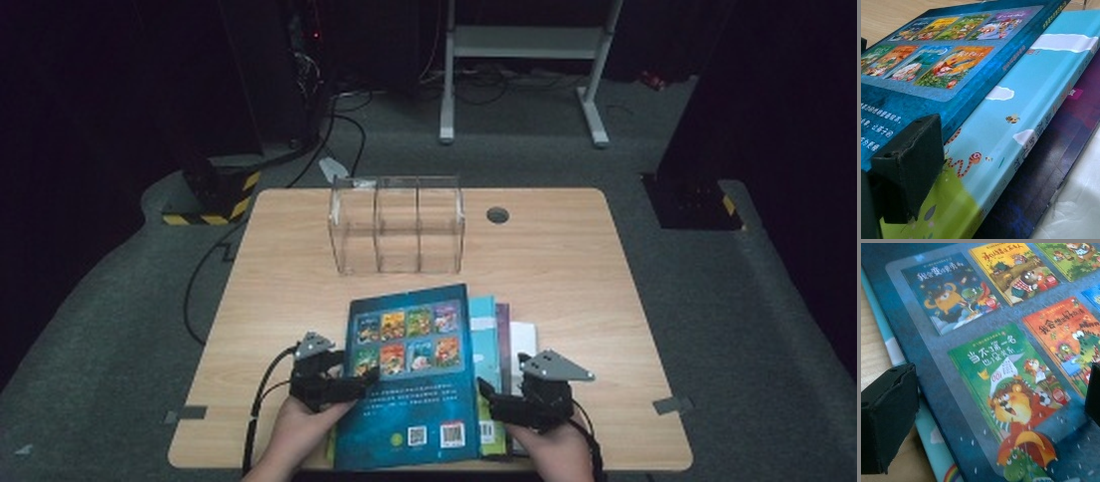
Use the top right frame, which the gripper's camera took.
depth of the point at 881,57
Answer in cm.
23.7cm
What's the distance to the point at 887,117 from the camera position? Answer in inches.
5.4in
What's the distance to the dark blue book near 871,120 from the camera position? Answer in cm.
14.5cm
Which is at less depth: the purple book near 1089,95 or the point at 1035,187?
the point at 1035,187
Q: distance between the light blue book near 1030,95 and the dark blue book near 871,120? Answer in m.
0.101m
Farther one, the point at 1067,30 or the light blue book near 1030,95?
the point at 1067,30
